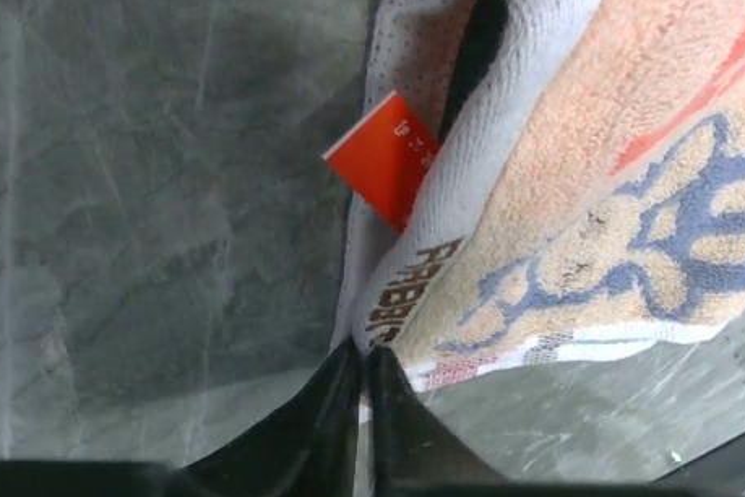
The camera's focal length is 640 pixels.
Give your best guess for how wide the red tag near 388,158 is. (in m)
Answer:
0.017 m
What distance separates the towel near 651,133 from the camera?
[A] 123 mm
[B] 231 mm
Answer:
[A]
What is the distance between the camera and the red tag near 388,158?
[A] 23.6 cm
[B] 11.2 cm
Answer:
[B]
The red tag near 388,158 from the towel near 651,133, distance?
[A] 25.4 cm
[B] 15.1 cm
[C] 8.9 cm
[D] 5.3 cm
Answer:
[D]
